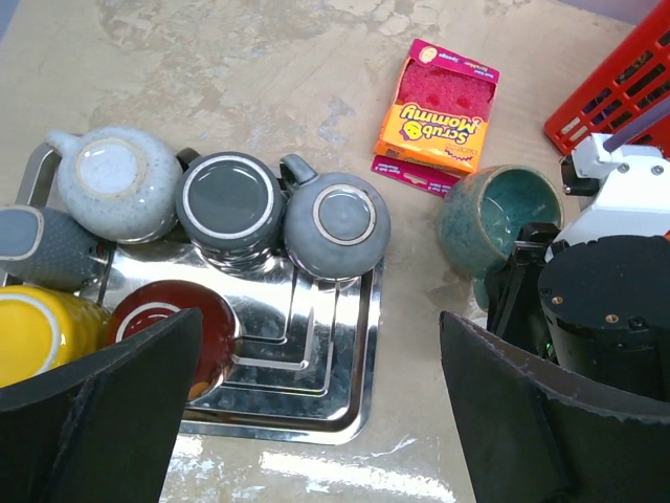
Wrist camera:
The yellow mug at 49,329 would end up on which side, right or left, if the picture were turned through 180°?
[A] right [B] left
A
Which way should the yellow mug at 49,329 slide to get farther from the centre of the photo, right or left?
[A] left [B] right
A
If I draw an arrow from the dark grey mug at 228,194 to the gripper, does it point left or right?
[A] left [B] right
B
Scanning the image from right to left, would you reach the red mug at 157,301 before or after the gripper?
[A] before [B] after
B
